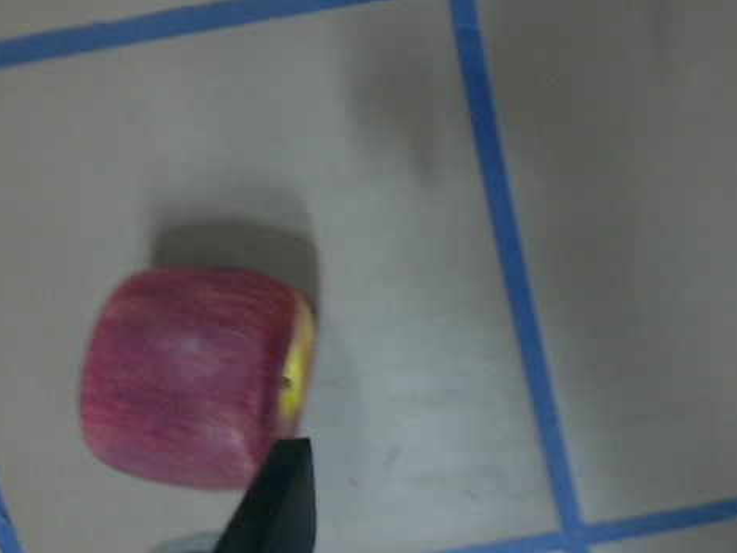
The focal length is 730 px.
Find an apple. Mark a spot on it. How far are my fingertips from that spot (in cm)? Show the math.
Where the fingertips would meet: at (531, 452), depth ≈ 16.0 cm
Apple: at (196, 372), depth ≈ 24.0 cm
Ahead = object depth - fingertip depth = 24.0 - 16.0 = 8.0 cm
Right of the fingertips ≈ -10.4 cm
Down from the fingertips ≈ 0.2 cm
Distance = sqrt(ahead^2 + right^2 + down^2) = sqrt(8.0^2 + (-10.4)^2 + 0.2^2) = 13.1 cm
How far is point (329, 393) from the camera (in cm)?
30.2
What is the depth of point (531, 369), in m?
0.302
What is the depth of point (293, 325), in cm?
26.2
